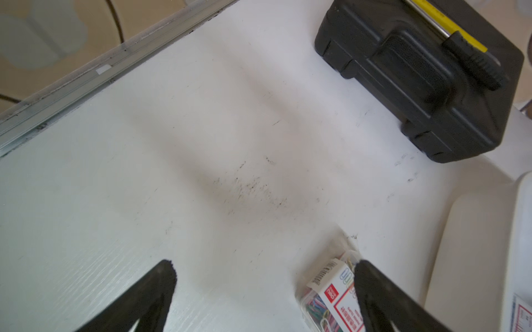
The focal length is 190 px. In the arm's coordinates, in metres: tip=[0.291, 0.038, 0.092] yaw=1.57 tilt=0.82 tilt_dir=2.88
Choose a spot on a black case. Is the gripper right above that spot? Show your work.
Black case: pixel (375, 40)
Spot straight below the gripper: (242, 253)
Offset right in the picture ≈ 0.128 m
Offset up in the picture ≈ 0.199 m
Picture right, in the arm's axes = (cos(yaw), sin(yaw)) = (cos(1.57), sin(1.57)) = (0.001, 1.000)
Picture up, in the arm's axes = (-sin(yaw), cos(yaw)) = (-1.000, 0.001)
Move = offset right × picture right + offset up × picture up = 0.128 × (0.001, 1.000) + 0.199 × (-1.000, 0.001) = (-0.199, 0.128) m
Goal = tip + move = (0.291, 0.038) + (-0.199, 0.128) = (0.092, 0.166) m
Distance to move = √((-0.199)² + 0.128²) = 0.237 m
Lined up (within 0.02 m)? 0.237 ≥ 0.02, so no
